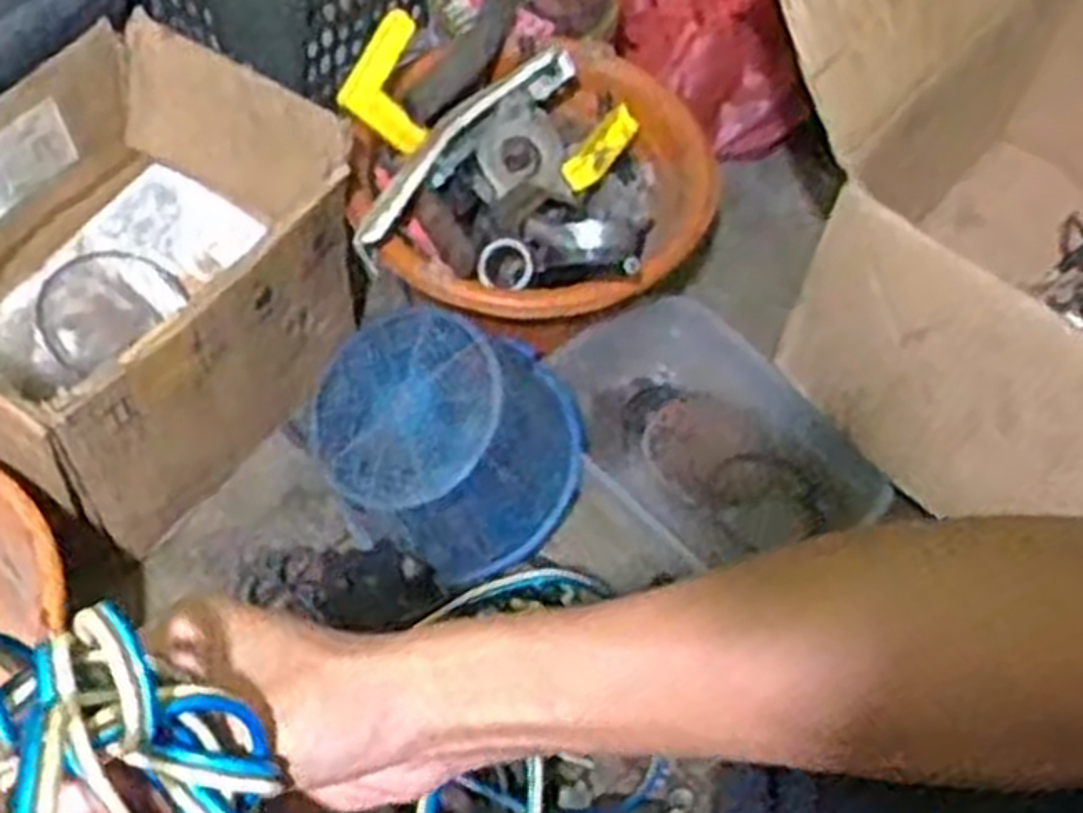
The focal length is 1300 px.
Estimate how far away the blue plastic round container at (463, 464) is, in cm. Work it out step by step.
Edge pixels: (325, 371), (565, 517)
Physical size ≈ 19.6 cm
Apparent size = √((565 - 325)² + (517 - 371)²) = 281 px
Distance = focal length · physical size / apparent size = 1300 · 19.6 / 281 = 90.7 cm
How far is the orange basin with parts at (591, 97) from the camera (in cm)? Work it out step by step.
Edge pixels: (379, 265), (706, 134)
Physical size ≈ 25.4 cm
Apparent size = √((706 - 379)² + (265 - 134)²) = 352 px
Distance = focal length · physical size / apparent size = 1300 · 25.4 / 352 = 93.8 cm
